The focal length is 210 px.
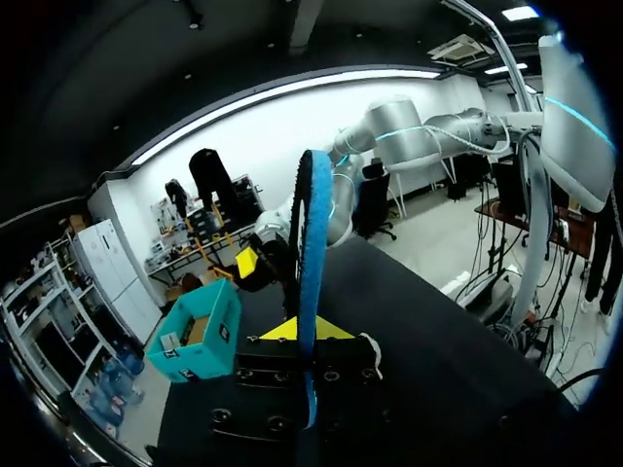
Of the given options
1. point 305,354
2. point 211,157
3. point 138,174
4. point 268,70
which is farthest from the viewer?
point 138,174

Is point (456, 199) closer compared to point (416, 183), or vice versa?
point (456, 199)

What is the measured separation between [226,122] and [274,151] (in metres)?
0.947

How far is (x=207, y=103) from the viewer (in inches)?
87.33

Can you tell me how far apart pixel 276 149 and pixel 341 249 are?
247.9cm

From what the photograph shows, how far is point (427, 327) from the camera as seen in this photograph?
0.435 meters

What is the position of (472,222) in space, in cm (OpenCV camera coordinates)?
(214.7, -21.6, 208.4)

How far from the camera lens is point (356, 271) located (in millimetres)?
809

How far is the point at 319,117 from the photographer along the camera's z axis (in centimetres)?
290.2

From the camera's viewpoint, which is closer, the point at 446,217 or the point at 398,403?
the point at 398,403

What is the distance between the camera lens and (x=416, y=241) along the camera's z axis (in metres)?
2.297

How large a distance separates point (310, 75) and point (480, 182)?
368.6 cm

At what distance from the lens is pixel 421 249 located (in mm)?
2104

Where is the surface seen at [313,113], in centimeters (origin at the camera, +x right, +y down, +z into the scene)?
(6.7, -201.3, 286.5)

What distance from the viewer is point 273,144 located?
2.922 m

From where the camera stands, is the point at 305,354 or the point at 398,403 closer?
the point at 305,354

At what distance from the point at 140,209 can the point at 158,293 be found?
61.09 inches

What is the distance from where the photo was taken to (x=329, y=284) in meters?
0.801

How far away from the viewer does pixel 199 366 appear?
0.476 meters

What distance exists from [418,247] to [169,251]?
357.2cm

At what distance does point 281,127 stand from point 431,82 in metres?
3.471

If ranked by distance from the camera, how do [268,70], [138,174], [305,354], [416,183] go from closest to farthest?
[305,354] → [268,70] → [138,174] → [416,183]

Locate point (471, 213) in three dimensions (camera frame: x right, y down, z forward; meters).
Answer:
(2.329, -0.362, 2.273)
